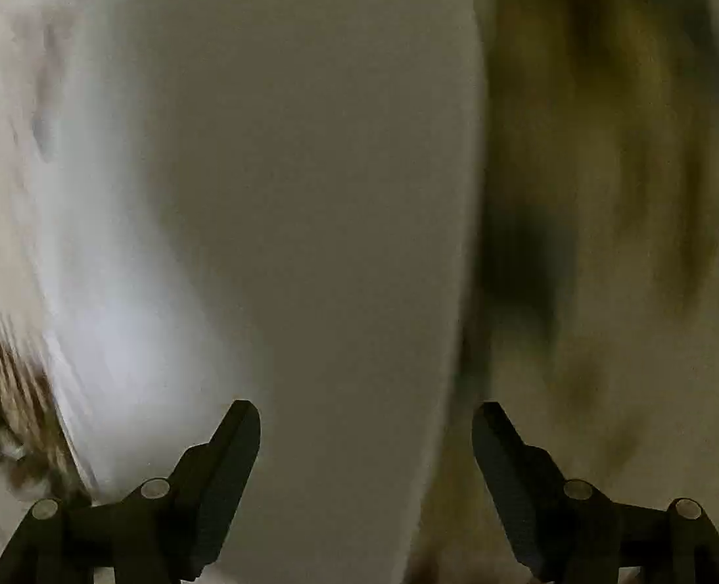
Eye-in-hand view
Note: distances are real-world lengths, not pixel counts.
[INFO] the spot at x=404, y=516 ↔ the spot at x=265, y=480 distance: 6.5cm
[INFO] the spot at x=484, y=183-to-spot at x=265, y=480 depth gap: 5.2cm
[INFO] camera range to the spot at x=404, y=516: 15.5cm
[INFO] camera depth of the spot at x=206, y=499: 6.7cm
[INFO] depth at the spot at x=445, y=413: 13.7cm
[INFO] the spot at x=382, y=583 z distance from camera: 17.4cm
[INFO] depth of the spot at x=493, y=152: 11.2cm
